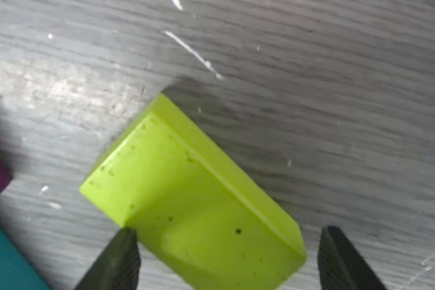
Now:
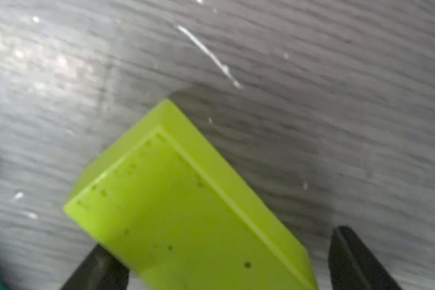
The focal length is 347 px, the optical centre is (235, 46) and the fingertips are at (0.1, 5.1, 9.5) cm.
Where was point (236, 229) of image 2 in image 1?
[225, 199]
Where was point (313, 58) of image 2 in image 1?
[281, 48]
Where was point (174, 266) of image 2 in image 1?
[175, 235]
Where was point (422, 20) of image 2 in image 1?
[373, 7]
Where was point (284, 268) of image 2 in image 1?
[271, 233]
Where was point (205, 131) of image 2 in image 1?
[196, 119]
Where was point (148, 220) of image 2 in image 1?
[149, 194]
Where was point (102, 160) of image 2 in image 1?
[109, 148]
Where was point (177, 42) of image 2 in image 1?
[165, 44]
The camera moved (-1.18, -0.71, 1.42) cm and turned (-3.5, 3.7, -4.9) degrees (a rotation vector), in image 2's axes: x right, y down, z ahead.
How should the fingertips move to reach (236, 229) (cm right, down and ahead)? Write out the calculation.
Match in image 1: (225, 199)
Lens distortion: small
Corrected for the turn = (225, 199) rotated by (3.5, -3.7, 4.9) degrees = (191, 173)
Disparity in y = 173 − 229 = -56 px
Pixels from centre = 173 − 46 = 127 px
Depth = (focal length × move down − pixels from centre × move ahead) ÷ disparity = (347 × (-0.71) − 127 × 1.42) ÷ (-56) = (-246.37 − 180.34) ÷ (-56) = -426.71 ÷ (-56) = 7.6 cm
Right of the camera ≈ 0.0 cm
Down from the camera ≈ 3.8 cm
From the fingertips = (right, down, depth) − fingertips = (0.0, 3.8, 7.6) − (0.1, 5.1, 9.5) = (-0.1, -1.3, -1.9) cm
Would closing now pinch that exact spot? no
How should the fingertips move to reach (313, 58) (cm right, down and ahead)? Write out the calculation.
Match in image 1: (281, 48)
Lens distortion: small
Corrected for the turn = (281, 48) rotated by (3.5, -3.7, 4.9) degrees = (259, 30)
Disparity in x = 259 − 313 = -54 px
Pixels from centre = 259 − 235 = 24 px
Depth = (focal length × move right − pixels from centre × move ahead) ÷ disparity = (347 × (-1.18) − 24 × 1.42) ÷ (-54) = (-409.46 − 34.08) ÷ (-54) = -443.54 ÷ (-54) = 8.2 cm
Right of the camera = (x − centre x) × depth ÷ focal length = (313 − 235) × 8.2 ÷ 347 = 1.8 cm
Down from the camera = (y − centre y) × depth ÷ focal length = (58 − 46) × 8.2 ÷ 347 = 0.3 cm
From the fingertips = (right, down, depth) − fingertips = (1.8, 0.3, 8.2) − (0.1, 5.1, 9.5) = (1.7, -4.8, -1.3) cm
Would closing now pinch that exact spot? no
